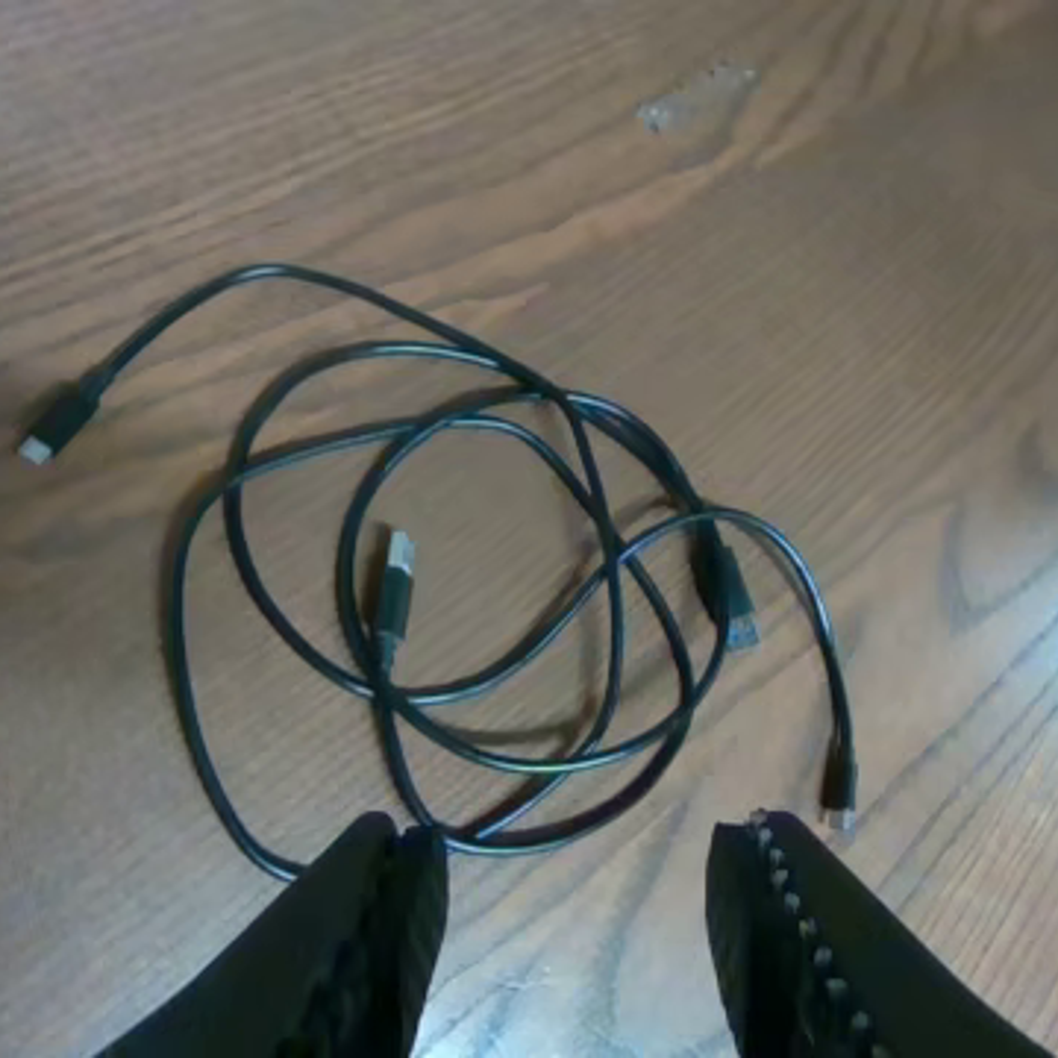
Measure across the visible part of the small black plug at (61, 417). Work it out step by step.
Physical size ≈ 2.5 cm
Endpoints: (27, 457), (83, 393)
Apparent size = √((83 − 27)² + (457 − 393)²) = 85 px
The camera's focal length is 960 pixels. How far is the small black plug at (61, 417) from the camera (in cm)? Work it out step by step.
Depth = focal length × physical size ÷ apparent size = 960 × 2.5 ÷ 85 = 28.2 cm
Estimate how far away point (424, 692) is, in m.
0.308
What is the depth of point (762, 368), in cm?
41.3
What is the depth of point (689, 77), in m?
0.449
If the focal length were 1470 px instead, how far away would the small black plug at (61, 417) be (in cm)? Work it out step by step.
Depth = focal length × physical size ÷ apparent size = 1470 × 2.5 ÷ 85 = 43.2 cm
